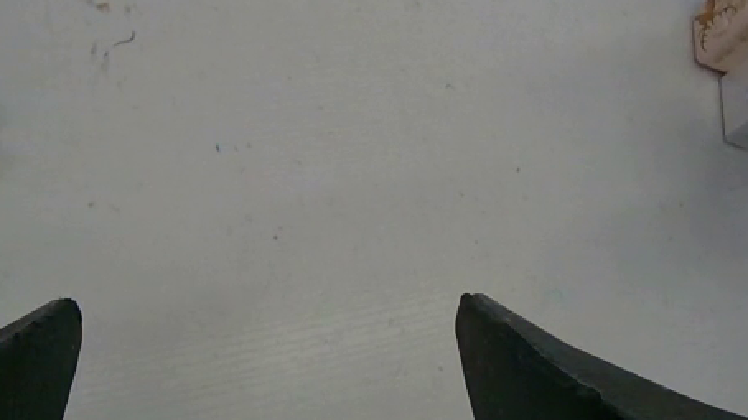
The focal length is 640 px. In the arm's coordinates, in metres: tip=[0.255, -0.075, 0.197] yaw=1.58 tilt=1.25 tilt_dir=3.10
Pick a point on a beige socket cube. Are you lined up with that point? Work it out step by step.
Beige socket cube: at (743, 14)
Going straight down, the gripper lands at: (225, 397)
Gap right in the picture ≈ 0.331 m
Gap up in the picture ≈ 0.247 m
Picture right, in the arm's axes = (cos(yaw), sin(yaw)) = (cos(1.58), sin(1.58)) = (-0.009, 1.000)
Picture up, in the arm's axes = (-sin(yaw), cos(yaw)) = (-1.000, -0.009)
Move = gap right · picture right + gap up · picture up = 0.331 · (-0.009, 1.000) + 0.247 · (-1.000, -0.009) = (-0.250, 0.329) m
Target = tip + move = (0.255, -0.075) + (-0.250, 0.329) = (0.005, 0.254) m
Distance to move = √((-0.250)² + 0.329²) = 0.413 m
Lined up (within 0.02 m)? 0.413 ≥ 0.02, so no
